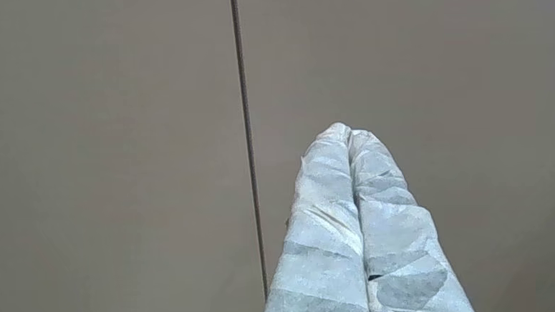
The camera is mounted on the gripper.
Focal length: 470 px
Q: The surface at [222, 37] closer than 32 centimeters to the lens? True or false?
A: False.
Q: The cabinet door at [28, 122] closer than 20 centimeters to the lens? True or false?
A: False.
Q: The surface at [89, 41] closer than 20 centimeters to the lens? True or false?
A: False.
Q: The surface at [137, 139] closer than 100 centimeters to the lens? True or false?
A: True.
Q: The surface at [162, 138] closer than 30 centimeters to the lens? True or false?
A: False.
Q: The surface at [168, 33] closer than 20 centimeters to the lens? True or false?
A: False.
